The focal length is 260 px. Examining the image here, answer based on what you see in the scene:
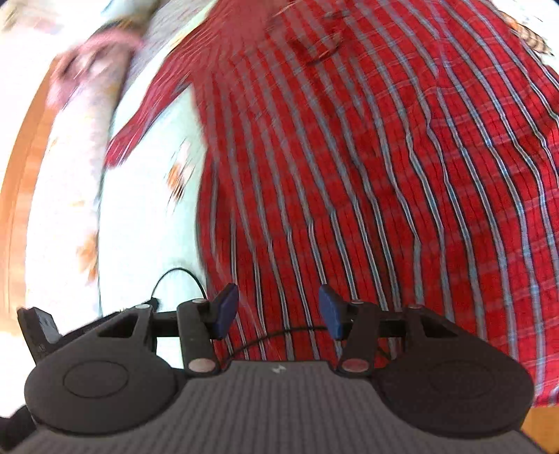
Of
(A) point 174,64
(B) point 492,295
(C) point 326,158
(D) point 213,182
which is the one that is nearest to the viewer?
(B) point 492,295

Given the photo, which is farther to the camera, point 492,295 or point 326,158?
point 326,158

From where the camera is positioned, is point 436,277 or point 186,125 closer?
point 436,277

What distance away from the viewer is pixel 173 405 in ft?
0.130

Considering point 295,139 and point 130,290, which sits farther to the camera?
point 130,290

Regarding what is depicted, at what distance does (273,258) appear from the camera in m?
0.286

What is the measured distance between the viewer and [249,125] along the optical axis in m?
0.334

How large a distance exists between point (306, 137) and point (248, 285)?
183mm

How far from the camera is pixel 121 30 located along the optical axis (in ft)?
2.620

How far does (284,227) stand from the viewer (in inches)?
10.96

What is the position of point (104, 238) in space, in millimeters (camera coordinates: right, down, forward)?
(-549, 32, 670)

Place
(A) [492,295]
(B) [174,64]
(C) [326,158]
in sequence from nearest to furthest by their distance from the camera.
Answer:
(A) [492,295], (C) [326,158], (B) [174,64]

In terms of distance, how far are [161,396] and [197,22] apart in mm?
811

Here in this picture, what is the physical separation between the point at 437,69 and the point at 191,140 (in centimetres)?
40.2

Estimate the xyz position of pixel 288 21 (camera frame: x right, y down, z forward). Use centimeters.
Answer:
(0.9, -33.3, 32.4)

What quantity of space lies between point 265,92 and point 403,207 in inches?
9.56

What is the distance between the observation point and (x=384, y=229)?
21.6cm

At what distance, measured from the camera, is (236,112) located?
356 mm

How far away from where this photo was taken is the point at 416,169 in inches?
7.90

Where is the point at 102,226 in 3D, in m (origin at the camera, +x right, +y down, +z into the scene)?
(-0.580, -0.006, 0.698)

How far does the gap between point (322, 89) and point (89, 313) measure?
81.1cm

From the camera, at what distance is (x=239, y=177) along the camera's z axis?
33.1 cm
